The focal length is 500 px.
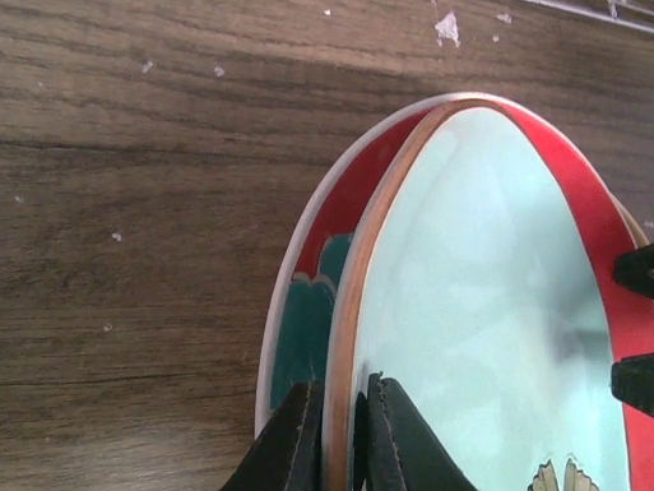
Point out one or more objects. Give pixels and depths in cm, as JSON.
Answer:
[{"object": "pale mint round plate", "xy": [490, 325], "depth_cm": 17.4}]

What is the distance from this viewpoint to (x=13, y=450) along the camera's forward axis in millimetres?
148

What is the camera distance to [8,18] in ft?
0.530

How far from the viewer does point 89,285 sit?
161 mm

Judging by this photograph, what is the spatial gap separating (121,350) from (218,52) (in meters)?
0.114

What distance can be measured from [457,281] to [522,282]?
0.039 m

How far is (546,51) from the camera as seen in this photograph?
0.272m

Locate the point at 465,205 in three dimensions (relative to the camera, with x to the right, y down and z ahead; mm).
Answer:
(48, -14, 170)

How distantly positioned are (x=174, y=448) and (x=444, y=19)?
0.223 m

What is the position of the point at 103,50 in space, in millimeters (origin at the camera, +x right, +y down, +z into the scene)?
(-78, -68, 173)

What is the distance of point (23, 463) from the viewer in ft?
0.486

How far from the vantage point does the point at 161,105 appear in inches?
7.03

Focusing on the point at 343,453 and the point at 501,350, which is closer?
the point at 343,453

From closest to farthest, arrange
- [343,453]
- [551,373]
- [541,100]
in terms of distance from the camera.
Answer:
[343,453], [551,373], [541,100]

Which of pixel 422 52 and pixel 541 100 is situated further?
pixel 541 100

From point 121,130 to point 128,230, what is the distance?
0.035m

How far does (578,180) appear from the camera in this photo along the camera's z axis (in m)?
0.208

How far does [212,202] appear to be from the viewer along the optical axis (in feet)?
0.596
